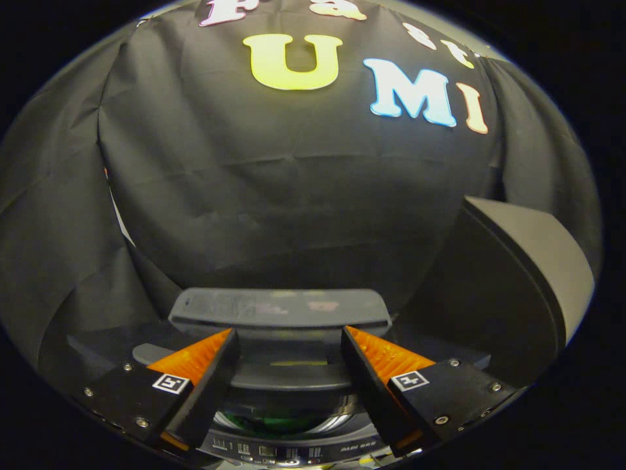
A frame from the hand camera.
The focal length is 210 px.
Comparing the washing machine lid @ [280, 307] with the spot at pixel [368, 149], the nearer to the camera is the washing machine lid @ [280, 307].
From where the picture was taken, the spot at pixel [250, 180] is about 23.2 in away.
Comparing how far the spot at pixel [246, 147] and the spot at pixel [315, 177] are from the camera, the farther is the spot at pixel [315, 177].
